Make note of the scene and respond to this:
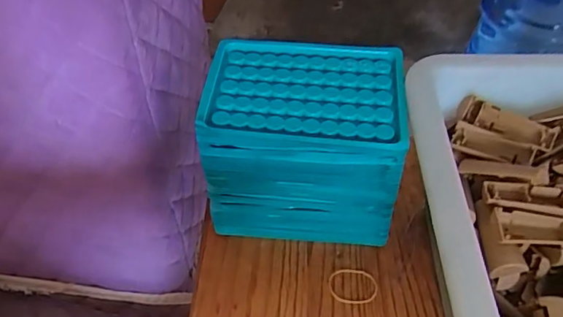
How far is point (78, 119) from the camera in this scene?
1.145 feet

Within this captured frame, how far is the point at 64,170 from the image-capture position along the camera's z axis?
1.218 ft

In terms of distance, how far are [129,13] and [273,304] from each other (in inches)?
8.56

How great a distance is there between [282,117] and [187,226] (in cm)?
20.4

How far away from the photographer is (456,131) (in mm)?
330

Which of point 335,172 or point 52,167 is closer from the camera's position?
point 335,172

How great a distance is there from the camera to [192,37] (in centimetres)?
44.7

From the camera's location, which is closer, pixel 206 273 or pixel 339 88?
pixel 339 88

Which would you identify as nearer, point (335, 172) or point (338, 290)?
point (335, 172)

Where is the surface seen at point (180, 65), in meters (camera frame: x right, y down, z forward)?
(-0.084, -0.077, 0.420)

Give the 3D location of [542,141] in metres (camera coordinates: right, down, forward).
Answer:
(0.166, -0.011, 0.322)

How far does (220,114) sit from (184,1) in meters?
0.145

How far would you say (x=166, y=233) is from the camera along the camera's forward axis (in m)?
0.437

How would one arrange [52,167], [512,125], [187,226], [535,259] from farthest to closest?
1. [187,226]
2. [52,167]
3. [512,125]
4. [535,259]

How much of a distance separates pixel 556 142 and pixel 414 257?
12.7 cm

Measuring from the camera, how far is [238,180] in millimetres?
341

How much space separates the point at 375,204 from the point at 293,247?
0.084 meters

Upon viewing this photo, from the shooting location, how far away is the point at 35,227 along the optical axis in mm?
416

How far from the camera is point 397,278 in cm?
37.0

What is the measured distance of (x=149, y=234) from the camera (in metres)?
0.420

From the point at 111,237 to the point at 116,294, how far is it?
82 mm

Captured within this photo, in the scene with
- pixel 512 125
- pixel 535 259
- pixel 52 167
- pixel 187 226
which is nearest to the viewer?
pixel 535 259

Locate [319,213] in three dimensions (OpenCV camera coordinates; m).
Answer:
(0.027, 0.039, 0.358)
